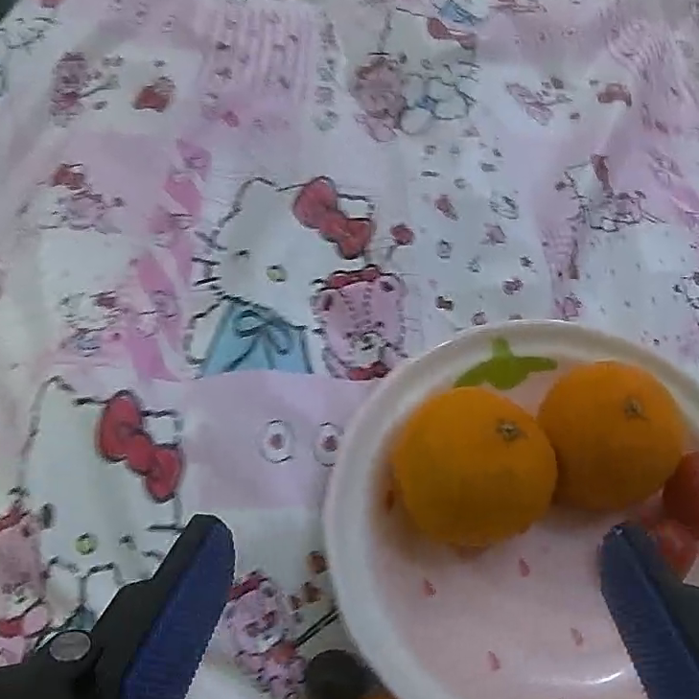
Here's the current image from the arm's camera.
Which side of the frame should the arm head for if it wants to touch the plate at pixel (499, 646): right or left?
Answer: right
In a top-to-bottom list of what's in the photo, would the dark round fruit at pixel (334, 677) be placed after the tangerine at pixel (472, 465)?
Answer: yes
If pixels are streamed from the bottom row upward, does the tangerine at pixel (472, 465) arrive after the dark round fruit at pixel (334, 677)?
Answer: yes
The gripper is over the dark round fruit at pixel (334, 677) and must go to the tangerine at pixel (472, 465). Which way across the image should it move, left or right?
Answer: right
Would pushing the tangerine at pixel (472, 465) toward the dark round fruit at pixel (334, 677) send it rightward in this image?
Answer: no
